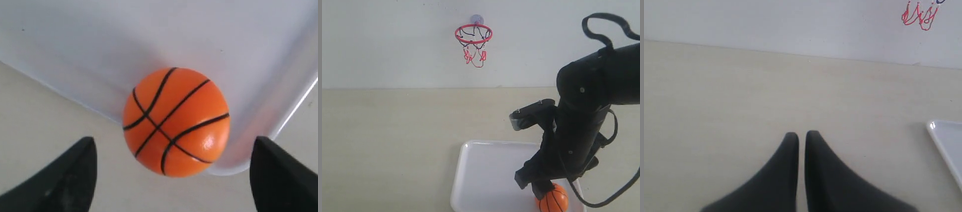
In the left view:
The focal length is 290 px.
(1) Starting from the current fingertip position, how should the arm move in the gripper frame to reach the orange ball located at x=176, y=122?
Solution: 0.0 cm right, 0.5 cm up and 2.1 cm forward
(2) Along the approach vector, what's the offset from the TCP to the white tray located at x=166, y=16?
A: 4.6 cm B: 2.5 cm C: 8.6 cm
Solution: C: 8.6 cm
(3) In the wrist camera, up or down from the end effector centerline, how far is the white tray located at x=166, y=16?
A: 4.6 cm up B: 4.6 cm down
Solution: A: 4.6 cm up
(4) how much do we shift the wrist sideways to center the fingers on the white tray located at x=166, y=16
Solution: 0.5 cm left
